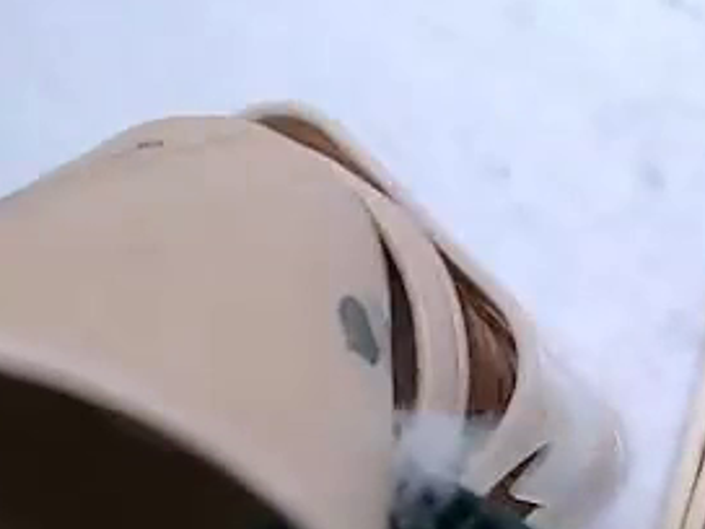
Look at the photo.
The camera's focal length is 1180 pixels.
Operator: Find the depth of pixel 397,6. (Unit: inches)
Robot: 13.5 inches, roughly.
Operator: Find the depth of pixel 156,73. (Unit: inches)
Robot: 14.2 inches, roughly.
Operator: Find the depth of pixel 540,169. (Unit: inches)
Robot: 12.8 inches, roughly.
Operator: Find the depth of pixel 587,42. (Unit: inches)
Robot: 12.9 inches, roughly.
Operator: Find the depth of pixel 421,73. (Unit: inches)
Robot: 13.3 inches, roughly.
